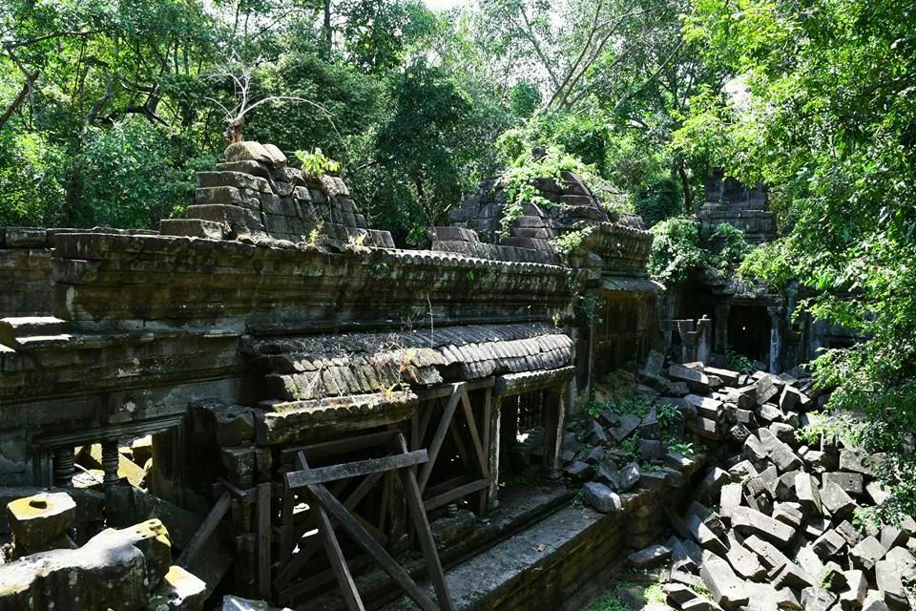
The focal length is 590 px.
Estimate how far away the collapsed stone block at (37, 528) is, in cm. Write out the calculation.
Opposite edges: (7, 511), (76, 511)
Actual size: about 31.4 cm
Size in pixels = 76 - 7 = 69 px
Depth = focal length * actual size / size in pixels = 590 * 31.4 / 69 = 268.5 cm
